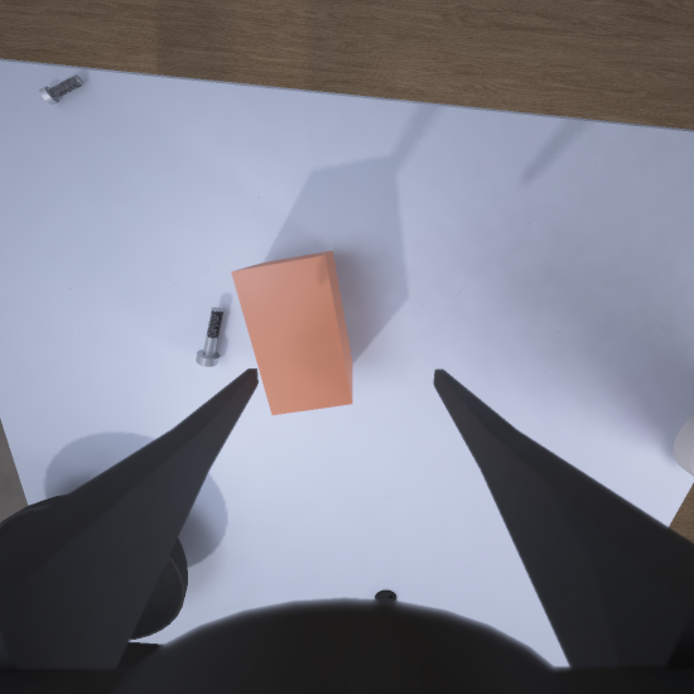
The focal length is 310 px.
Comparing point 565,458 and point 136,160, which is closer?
point 136,160

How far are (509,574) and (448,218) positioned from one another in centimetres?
41.4

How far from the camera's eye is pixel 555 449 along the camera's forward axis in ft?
1.040

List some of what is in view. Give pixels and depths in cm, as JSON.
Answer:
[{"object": "key", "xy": [385, 596], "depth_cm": 39.0}, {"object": "block", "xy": [298, 332], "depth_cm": 20.5}, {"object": "bolt", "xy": [212, 338], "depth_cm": 27.0}]

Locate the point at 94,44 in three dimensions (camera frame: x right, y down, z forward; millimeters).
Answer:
(-635, -761, 788)

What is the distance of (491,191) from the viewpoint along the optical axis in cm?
23.9

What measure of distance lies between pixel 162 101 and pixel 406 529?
45.2 cm

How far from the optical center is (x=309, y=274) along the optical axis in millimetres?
192

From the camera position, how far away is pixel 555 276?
260mm

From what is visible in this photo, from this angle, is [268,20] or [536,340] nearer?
[536,340]

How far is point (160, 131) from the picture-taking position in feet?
0.759

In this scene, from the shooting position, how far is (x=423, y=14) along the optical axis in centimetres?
75.3

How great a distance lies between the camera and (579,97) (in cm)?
80.1

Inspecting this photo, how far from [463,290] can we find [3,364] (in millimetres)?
428

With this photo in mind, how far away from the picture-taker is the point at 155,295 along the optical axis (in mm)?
272

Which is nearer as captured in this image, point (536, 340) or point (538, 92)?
point (536, 340)

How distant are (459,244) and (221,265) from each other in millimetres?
198

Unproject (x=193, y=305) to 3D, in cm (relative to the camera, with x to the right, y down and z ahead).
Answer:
(-13.4, -3.7, 27.5)
